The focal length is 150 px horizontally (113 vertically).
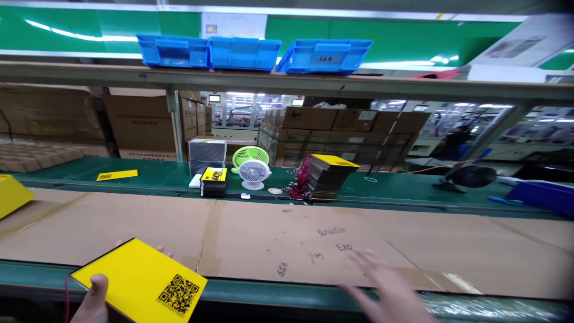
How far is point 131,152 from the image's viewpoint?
88.4 cm

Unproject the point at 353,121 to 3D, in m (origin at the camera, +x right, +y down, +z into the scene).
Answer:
(0.415, -0.356, 1.239)

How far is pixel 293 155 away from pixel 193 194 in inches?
34.58

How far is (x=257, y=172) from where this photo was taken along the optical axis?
2.294 feet

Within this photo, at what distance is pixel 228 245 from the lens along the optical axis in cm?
40.2

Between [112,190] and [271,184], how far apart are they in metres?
0.805

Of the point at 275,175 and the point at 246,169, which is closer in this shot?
the point at 246,169

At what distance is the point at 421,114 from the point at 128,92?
81.21 inches

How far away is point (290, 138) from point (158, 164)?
990 mm

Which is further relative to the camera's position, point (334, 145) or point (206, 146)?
point (334, 145)

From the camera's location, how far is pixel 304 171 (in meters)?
0.780

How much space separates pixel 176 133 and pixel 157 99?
317mm

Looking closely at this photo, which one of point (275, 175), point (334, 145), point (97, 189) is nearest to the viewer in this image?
point (97, 189)

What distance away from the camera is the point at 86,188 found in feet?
1.429

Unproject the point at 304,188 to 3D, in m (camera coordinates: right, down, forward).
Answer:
(0.078, 0.177, 0.815)

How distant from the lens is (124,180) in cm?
56.5

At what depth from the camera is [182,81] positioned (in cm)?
52.8

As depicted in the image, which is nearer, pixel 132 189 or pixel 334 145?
pixel 132 189

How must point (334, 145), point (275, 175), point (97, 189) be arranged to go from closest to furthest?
point (97, 189), point (275, 175), point (334, 145)

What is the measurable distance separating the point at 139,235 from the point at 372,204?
3.209 feet

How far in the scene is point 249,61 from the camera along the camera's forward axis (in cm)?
50.3

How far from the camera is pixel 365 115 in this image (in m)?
1.255

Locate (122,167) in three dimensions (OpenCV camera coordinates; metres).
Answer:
(-1.062, 0.053, 0.690)
